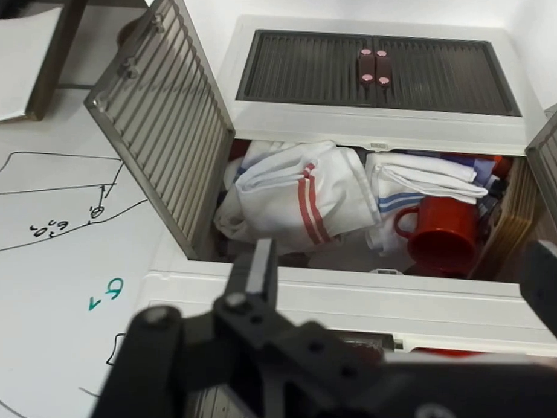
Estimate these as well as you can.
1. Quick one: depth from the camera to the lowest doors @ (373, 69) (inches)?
Around 25.5 in.
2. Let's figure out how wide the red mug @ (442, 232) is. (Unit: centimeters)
Something like 11.1 cm.
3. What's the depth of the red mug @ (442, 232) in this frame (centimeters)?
The red mug @ (442, 232) sits about 56.6 cm away.
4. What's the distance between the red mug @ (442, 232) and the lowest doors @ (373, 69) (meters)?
Best guess: 0.260 m.
